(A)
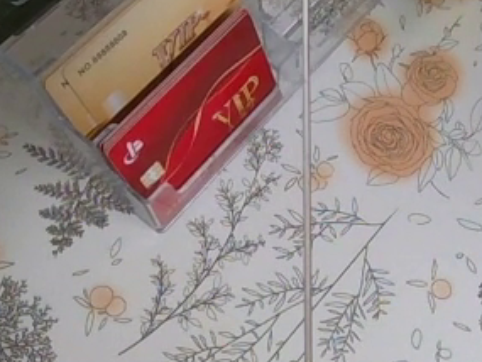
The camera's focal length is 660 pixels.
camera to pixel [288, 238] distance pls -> It's 29.9 centimeters away.
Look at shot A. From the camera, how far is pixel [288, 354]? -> Roughly 28.1 centimeters from the viewpoint.
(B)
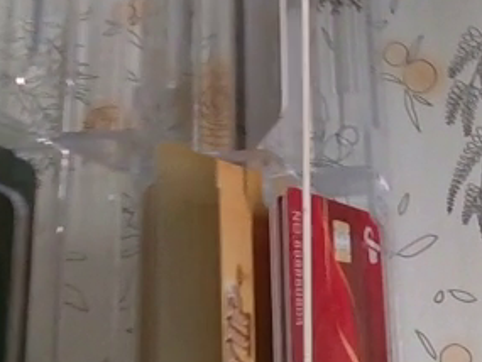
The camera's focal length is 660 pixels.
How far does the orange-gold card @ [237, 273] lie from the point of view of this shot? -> Roughly 15.5 centimeters from the viewpoint.
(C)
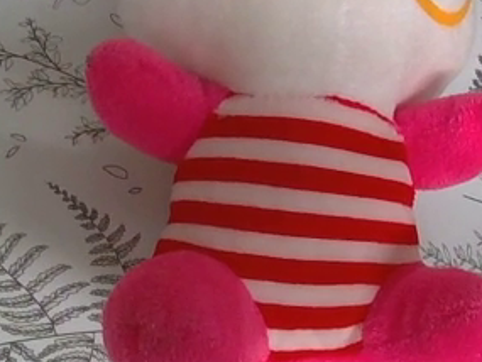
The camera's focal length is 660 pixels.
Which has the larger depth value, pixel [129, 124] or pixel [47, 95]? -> Pixel [47, 95] is the more distant one.
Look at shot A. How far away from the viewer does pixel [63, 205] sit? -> Looks like 30.1 centimeters.
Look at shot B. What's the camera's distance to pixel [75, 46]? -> The camera is 24.1 centimeters from pixel [75, 46].
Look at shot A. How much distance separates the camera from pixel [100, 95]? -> 25.9 centimeters or so.
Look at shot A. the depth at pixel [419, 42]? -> About 33.8 centimeters from the camera.
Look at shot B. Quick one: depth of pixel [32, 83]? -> Approximately 24.1 centimeters.
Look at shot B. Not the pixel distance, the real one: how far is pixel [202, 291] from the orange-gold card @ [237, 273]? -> Roughly 1.0 centimeters.
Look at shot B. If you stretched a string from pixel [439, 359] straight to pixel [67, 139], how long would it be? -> Roughly 14.2 centimeters in a straight line.
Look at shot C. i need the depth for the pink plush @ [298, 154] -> About 18.0 centimeters.
